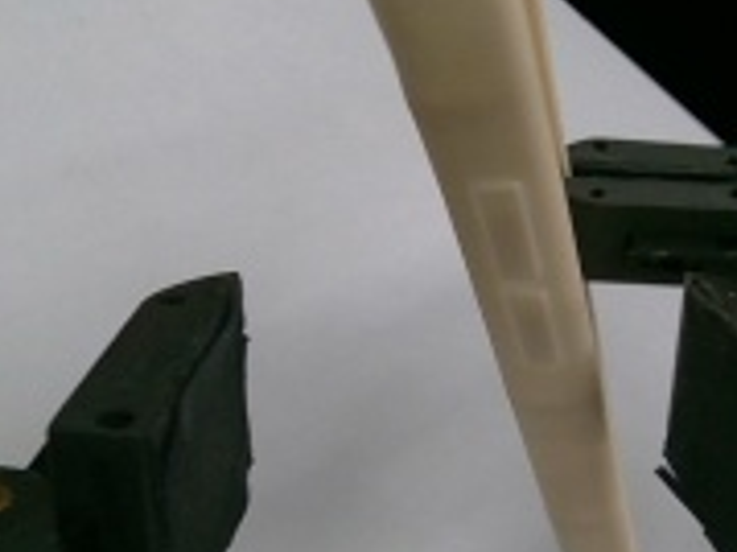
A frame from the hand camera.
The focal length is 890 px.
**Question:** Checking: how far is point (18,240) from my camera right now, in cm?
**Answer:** ~28.9 cm

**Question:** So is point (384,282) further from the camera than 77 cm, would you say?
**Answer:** no

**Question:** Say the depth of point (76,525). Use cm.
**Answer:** ~7.6 cm

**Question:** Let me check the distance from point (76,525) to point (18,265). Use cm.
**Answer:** ~22.4 cm

